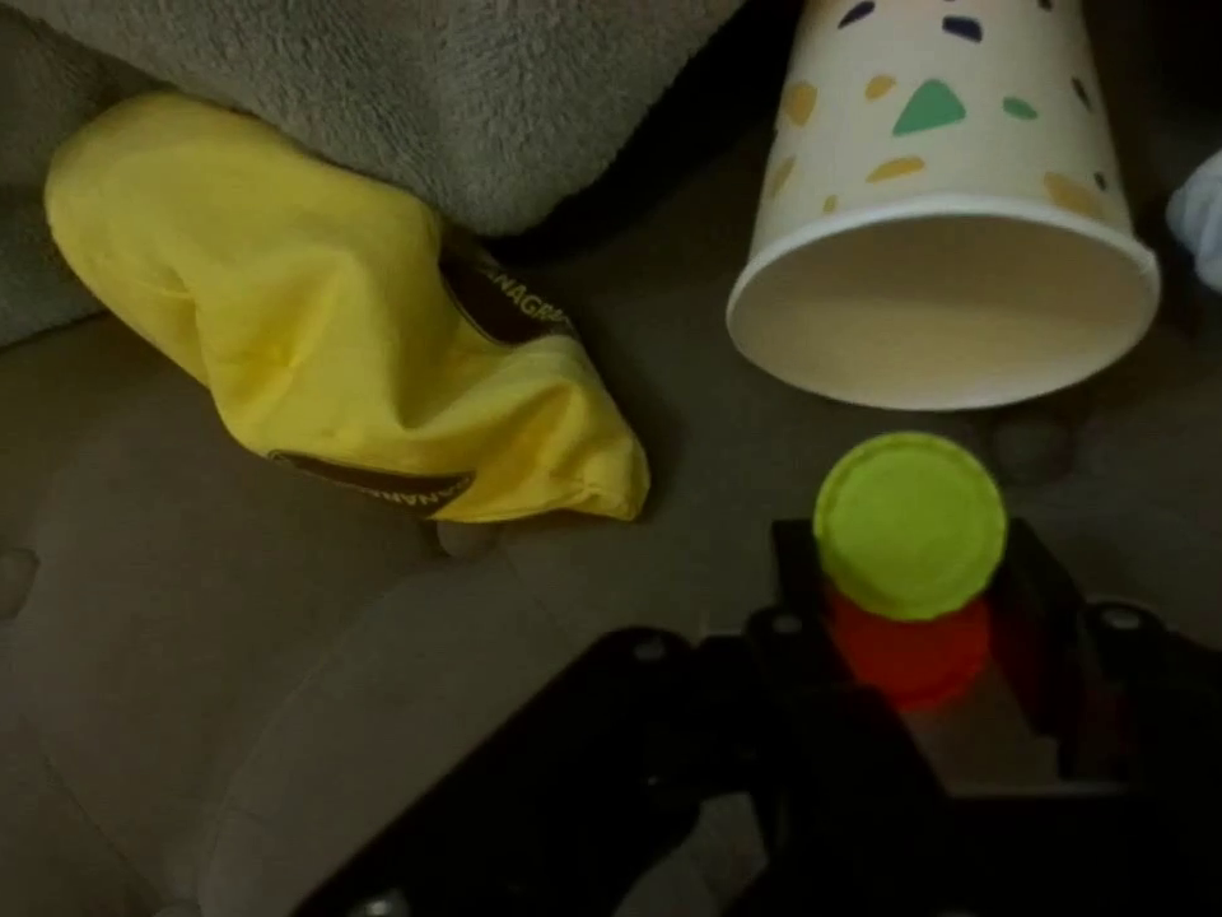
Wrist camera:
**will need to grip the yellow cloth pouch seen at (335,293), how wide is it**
0.071 m

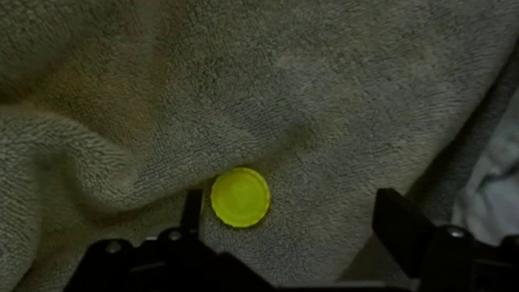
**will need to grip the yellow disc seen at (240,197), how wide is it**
0.031 m

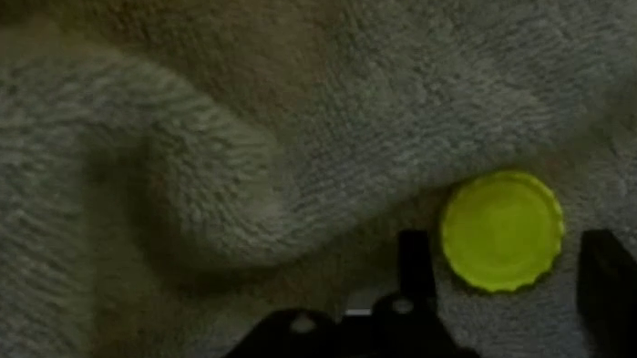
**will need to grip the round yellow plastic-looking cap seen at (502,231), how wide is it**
0.031 m

